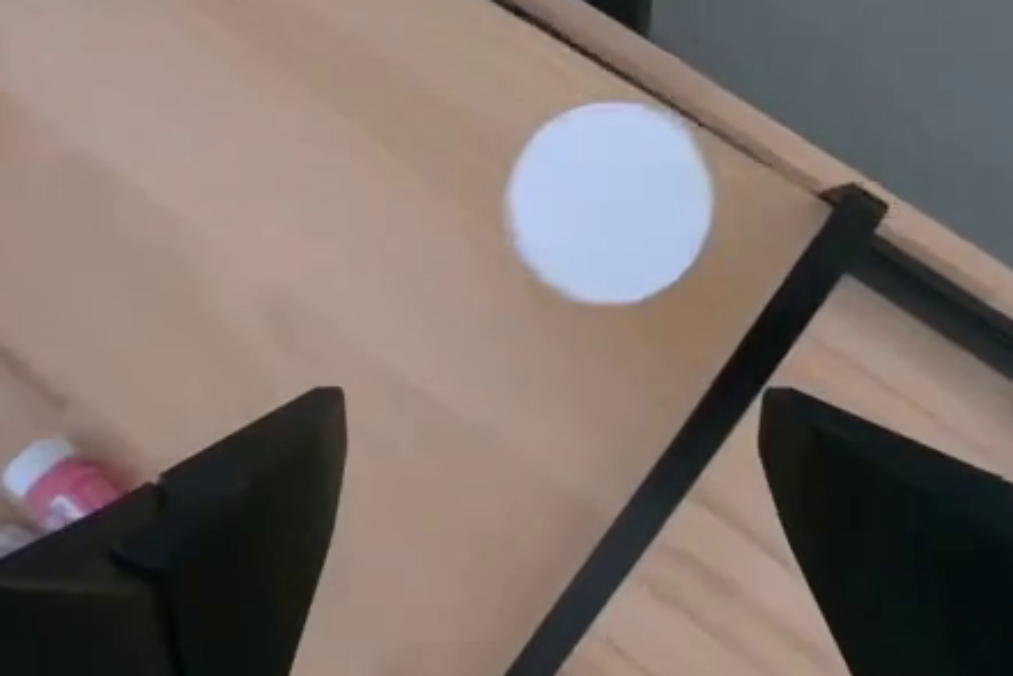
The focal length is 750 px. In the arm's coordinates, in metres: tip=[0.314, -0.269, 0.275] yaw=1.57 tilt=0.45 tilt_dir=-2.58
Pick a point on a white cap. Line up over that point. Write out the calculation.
White cap: at (49, 451)
Spot straight below the gripper: (625, 353)
Error right in the picture ≈ -0.329 m
Error up in the picture ≈ -0.071 m
Picture right, in the arm's axes = (cos(yaw), sin(yaw)) = (cos(1.57), sin(1.57)) = (0.001, 1.000)
Picture up, in the arm's axes = (-sin(yaw), cos(yaw)) = (-1.000, 0.001)
Move = error right × picture right + error up × picture up = -0.329 × (0.001, 1.000) + (-0.071) × (-1.000, 0.001) = (0.071, -0.329) m
Goal = tip + move = (0.314, -0.269) + (0.071, -0.329) = (0.385, -0.598) m
Distance to move = √(0.071² + (-0.329)²) = 0.337 m
Lined up to begin with (within 0.02 m)? 0.337 ≥ 0.02, so no
